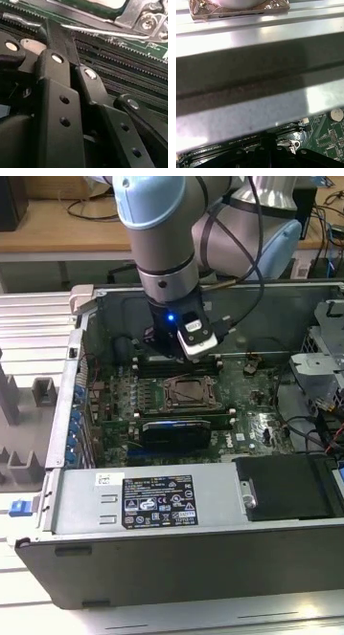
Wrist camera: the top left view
* **the point at column 41, row 103 distance from lens:** 8.9 centimetres
* **the point at column 109, row 47 depth value:** 17.1 centimetres
* **line length the point at column 70, row 74 to the point at column 87, row 148:** 4.1 centimetres
* **camera depth of the point at column 118, row 114:** 10.6 centimetres
* **the point at column 70, row 74 range from camera:** 12.8 centimetres
